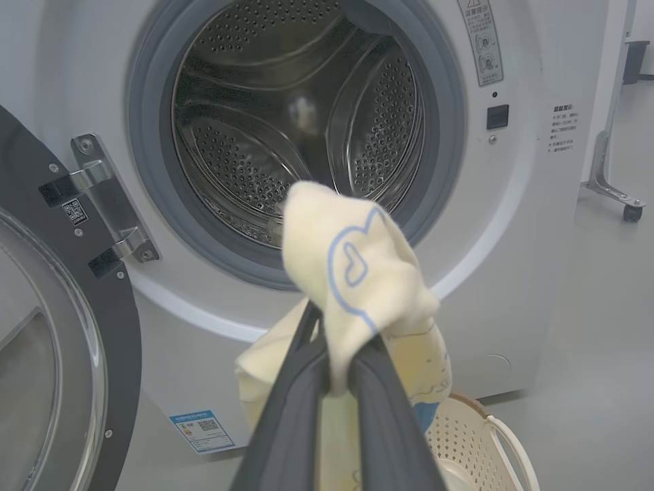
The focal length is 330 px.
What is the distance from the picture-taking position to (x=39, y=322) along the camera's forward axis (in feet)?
0.847

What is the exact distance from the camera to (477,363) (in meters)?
0.449

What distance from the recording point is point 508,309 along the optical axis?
1.271ft

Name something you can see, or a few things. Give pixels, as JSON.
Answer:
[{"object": "steel drum", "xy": [297, 136]}, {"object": "garment", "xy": [358, 266]}]

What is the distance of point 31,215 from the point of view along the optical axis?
236 mm

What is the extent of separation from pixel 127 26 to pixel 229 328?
300 millimetres

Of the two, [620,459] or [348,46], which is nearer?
[348,46]

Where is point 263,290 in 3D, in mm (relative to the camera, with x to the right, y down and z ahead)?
(-73, 53, 382)

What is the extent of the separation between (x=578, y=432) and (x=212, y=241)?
0.634 m

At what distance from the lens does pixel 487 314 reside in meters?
0.389

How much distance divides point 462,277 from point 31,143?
1.292 ft

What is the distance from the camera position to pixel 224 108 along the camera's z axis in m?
0.343

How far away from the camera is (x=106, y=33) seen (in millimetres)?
245

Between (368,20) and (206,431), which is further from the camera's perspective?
(206,431)

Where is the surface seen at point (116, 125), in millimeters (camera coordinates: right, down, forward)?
(-178, -102, 284)

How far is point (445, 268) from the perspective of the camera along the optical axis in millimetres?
359

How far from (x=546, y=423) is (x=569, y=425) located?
1.56 inches

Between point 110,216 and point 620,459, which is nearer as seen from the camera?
point 110,216
